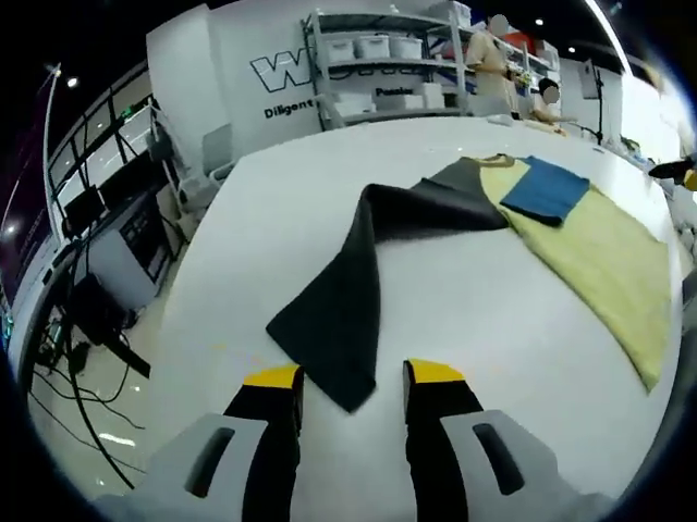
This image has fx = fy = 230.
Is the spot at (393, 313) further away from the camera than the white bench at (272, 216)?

No

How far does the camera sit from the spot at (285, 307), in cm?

16.9 cm

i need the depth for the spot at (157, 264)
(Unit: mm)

1428 mm

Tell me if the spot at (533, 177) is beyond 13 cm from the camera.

Yes

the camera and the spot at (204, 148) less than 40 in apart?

No

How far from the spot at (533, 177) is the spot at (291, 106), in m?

2.487 m

